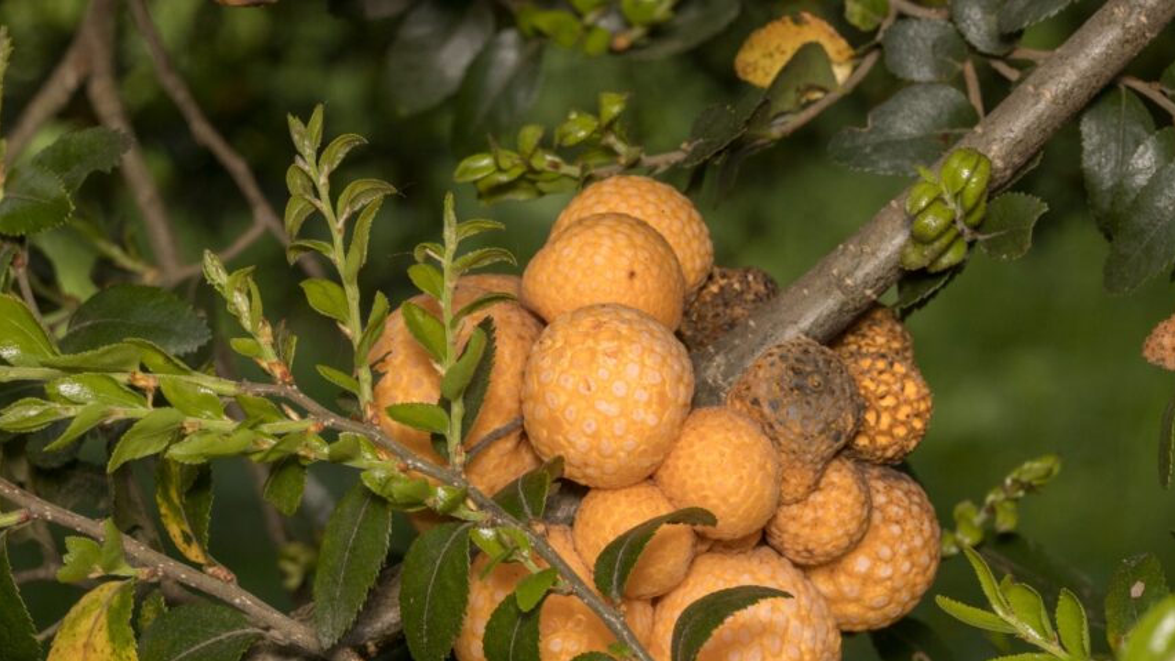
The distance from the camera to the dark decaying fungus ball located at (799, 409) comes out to 363 mm.
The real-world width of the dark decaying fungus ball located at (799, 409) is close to 24 mm.
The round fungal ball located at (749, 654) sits 359 mm from the camera.
